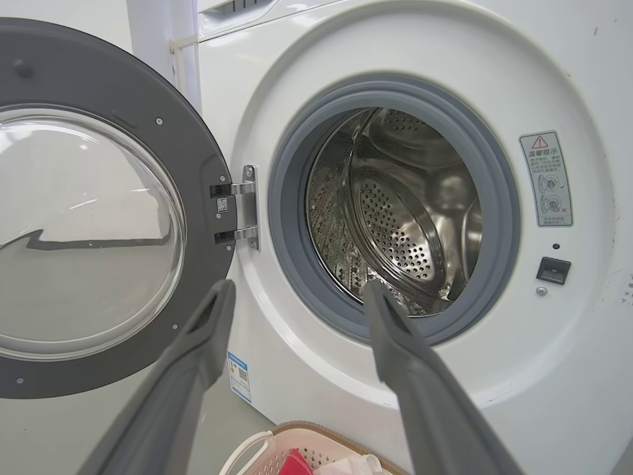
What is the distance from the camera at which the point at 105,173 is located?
0.36 m

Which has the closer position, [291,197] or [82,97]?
[82,97]

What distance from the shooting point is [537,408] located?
315mm

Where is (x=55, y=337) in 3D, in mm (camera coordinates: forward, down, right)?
(378, 129, -341)

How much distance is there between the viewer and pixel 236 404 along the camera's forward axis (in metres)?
0.70

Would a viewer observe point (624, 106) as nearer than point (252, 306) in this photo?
Yes

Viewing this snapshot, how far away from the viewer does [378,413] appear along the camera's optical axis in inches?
17.40

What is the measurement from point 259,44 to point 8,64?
27.4 centimetres

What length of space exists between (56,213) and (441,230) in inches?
26.24

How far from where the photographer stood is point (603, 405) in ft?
0.92

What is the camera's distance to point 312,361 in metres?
0.51

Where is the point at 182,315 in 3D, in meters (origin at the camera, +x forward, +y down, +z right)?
(0.475, 0.119, -0.208)

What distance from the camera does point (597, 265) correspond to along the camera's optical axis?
27.6 centimetres

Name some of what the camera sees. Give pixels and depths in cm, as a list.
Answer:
- cream basket (263,448): 46.6 cm
- washing machine (593,80): 24.8 cm

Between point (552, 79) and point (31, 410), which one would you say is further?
point (31, 410)

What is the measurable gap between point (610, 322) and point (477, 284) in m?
0.11

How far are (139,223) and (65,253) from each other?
0.09m

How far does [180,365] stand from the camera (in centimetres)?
6.6
